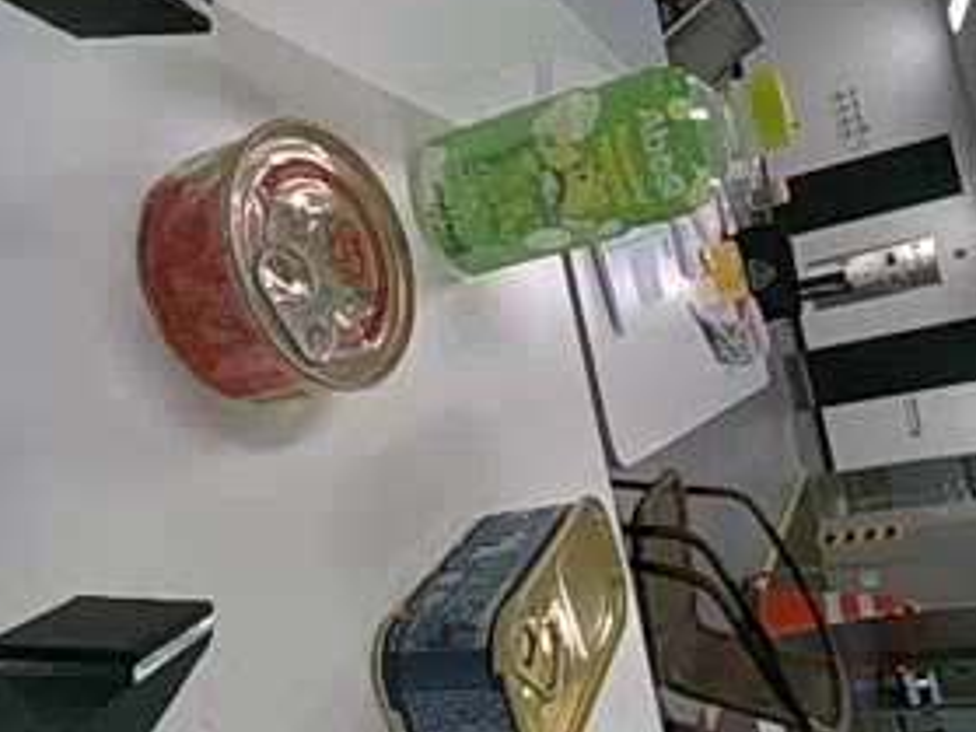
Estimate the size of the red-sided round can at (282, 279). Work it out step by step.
Physical size ≈ 6.6 cm
Opposite edges: (221, 150), (334, 390)
Size in pixels = sqrt((334 - 221)^2 + (390 - 150)^2) = 265 px
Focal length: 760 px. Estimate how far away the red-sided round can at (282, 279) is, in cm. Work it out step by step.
Distance = focal length * physical size / size in pixels = 760 * 6.6 / 265 = 18.9 cm
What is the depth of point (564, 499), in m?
0.391
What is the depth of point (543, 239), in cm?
31.2
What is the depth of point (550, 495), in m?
0.377
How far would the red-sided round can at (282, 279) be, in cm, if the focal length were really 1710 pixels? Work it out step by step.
Distance = focal length * physical size / size in pixels = 1710 * 6.6 / 265 = 42.6 cm
